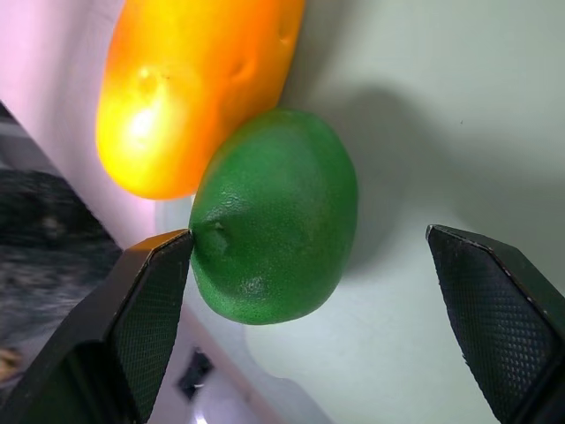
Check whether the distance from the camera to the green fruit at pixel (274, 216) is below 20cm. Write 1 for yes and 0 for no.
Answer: 1
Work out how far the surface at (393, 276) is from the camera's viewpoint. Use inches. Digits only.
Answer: 4.9
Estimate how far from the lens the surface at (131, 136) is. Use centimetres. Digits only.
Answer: 11.7
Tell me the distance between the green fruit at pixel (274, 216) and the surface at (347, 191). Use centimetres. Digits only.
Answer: 2.3
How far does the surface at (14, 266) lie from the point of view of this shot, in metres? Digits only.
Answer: 0.562
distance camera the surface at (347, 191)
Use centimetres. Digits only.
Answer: 10.1
